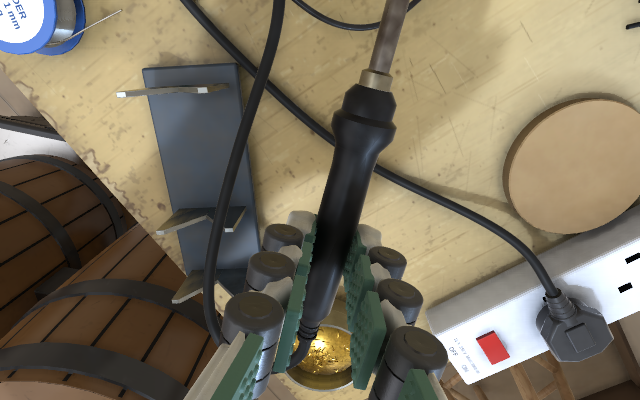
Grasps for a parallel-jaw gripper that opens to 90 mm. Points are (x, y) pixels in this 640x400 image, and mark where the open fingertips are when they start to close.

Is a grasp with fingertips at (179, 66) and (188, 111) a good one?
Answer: Yes

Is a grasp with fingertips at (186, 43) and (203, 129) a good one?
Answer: Yes

